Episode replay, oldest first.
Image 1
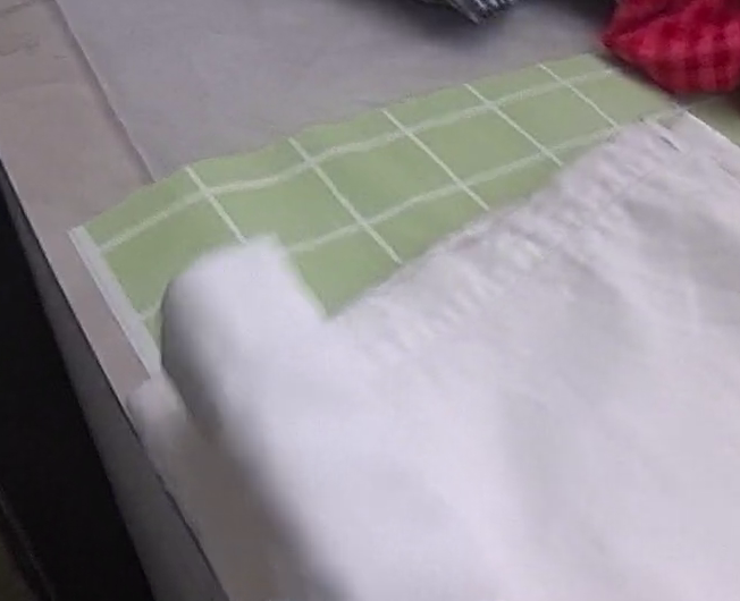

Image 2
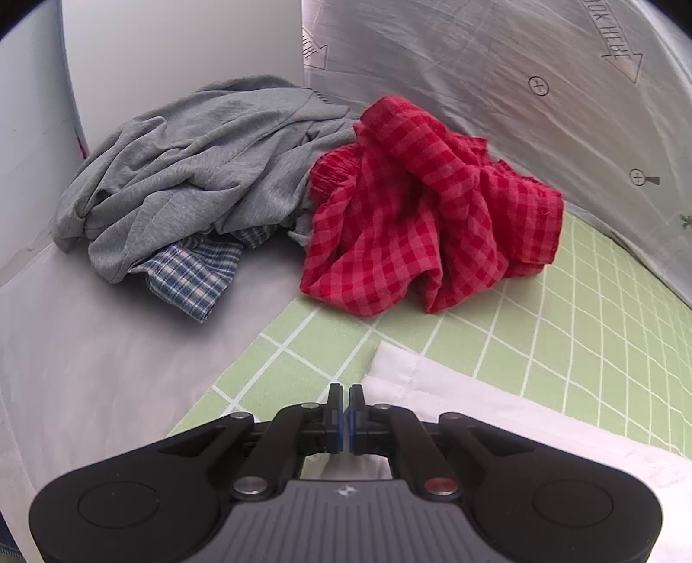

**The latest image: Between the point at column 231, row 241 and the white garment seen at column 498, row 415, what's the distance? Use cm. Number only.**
23.3

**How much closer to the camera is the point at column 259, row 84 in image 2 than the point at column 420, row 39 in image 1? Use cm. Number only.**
12.8

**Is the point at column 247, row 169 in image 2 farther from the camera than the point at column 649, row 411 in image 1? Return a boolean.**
False

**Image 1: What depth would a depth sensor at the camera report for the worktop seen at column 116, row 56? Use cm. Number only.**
38.5

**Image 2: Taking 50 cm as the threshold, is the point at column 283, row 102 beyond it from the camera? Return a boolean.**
False

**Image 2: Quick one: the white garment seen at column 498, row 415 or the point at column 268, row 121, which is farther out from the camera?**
point at column 268, row 121

